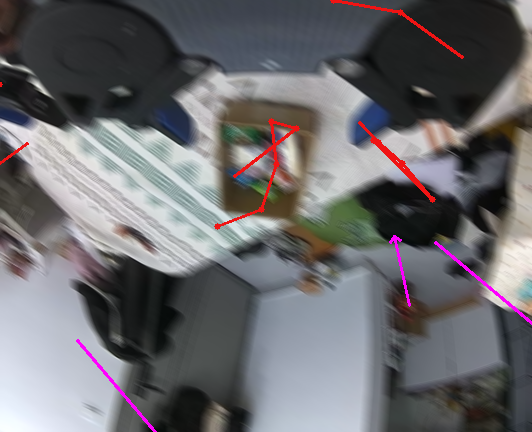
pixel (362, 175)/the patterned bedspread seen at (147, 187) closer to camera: pixel (362, 175)
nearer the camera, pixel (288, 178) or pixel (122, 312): pixel (288, 178)
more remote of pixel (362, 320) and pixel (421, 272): pixel (421, 272)
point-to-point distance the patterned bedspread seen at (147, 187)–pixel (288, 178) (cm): 37
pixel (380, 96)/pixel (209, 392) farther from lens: pixel (209, 392)
